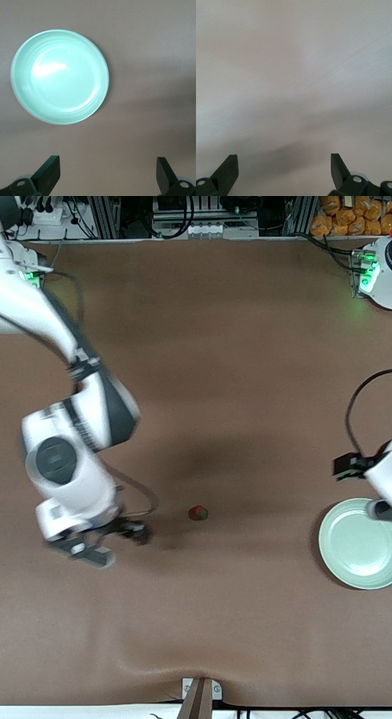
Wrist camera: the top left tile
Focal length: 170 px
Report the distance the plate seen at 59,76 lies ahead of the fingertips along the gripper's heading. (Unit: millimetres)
about 210 mm
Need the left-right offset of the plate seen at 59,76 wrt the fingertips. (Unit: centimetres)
left 12 cm
